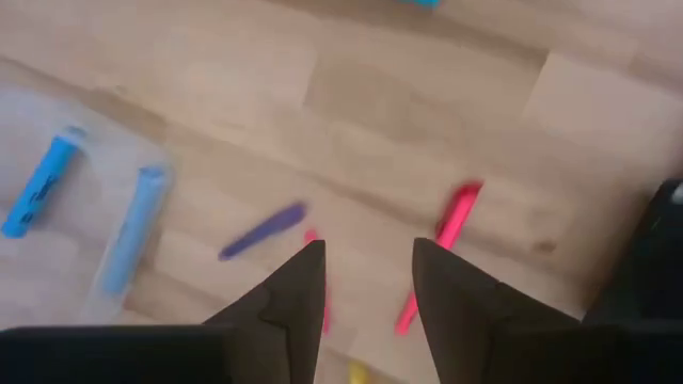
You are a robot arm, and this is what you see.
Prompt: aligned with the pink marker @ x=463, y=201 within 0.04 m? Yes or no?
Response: no

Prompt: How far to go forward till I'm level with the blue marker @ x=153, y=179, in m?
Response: 0.171 m

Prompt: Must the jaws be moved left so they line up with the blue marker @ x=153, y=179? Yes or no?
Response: yes

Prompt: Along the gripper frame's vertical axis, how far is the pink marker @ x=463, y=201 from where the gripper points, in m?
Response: 0.035 m down

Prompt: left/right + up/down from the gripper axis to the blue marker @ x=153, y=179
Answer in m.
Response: 0.162 m left, then 0.032 m down

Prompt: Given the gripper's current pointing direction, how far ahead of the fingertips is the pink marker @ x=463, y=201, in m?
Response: 0.133 m

